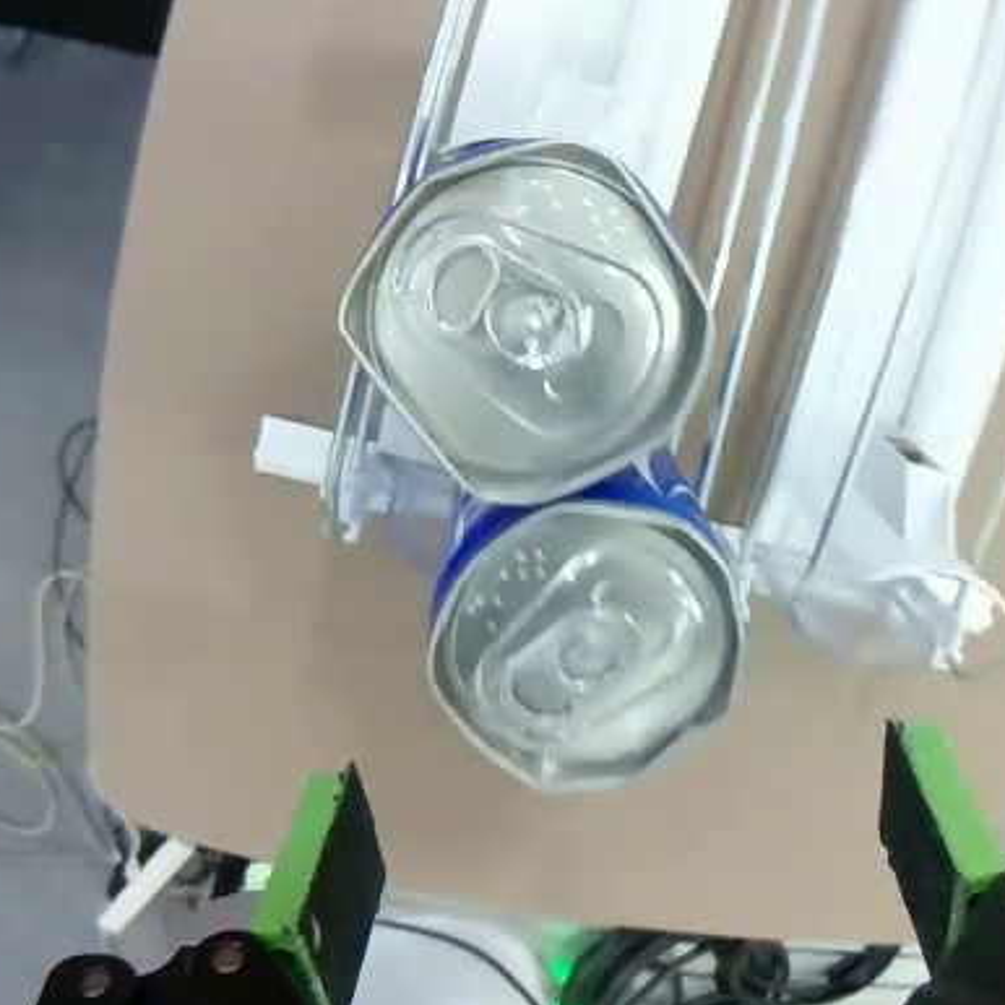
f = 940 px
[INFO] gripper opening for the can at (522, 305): 1.9in.
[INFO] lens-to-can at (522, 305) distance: 5.2in.
